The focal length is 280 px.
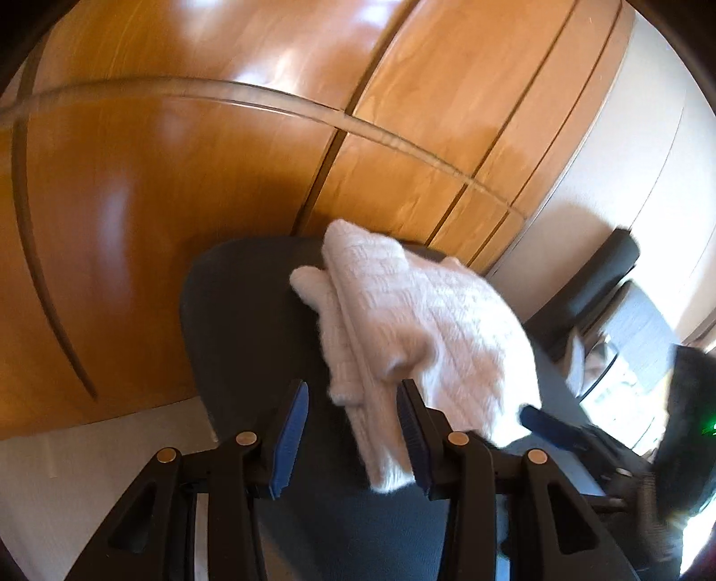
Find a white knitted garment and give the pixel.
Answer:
[416,322]

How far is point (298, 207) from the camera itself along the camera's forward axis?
1.025ft

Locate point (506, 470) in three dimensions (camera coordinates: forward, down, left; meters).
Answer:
(0.061, 0.046, -0.044)

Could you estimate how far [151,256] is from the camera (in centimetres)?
22.8

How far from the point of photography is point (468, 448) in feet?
0.22

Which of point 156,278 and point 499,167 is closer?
point 156,278

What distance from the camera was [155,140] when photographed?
14.9 cm

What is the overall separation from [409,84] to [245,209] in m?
0.25

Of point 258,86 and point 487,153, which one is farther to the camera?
point 487,153

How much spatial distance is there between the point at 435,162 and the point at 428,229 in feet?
0.58

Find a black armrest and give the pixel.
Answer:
[599,277]

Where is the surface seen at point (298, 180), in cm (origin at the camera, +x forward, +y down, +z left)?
(28.2, -14.6, 6.0)

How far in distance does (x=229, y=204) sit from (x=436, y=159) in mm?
331

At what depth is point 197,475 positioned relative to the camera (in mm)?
60

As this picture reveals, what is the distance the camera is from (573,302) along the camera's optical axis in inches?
30.90

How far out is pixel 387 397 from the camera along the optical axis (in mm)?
133

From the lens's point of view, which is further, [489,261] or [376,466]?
[489,261]

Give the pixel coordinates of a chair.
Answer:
(241, 313)

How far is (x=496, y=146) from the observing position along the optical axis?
1.486ft

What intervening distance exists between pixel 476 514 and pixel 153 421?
69.9 cm
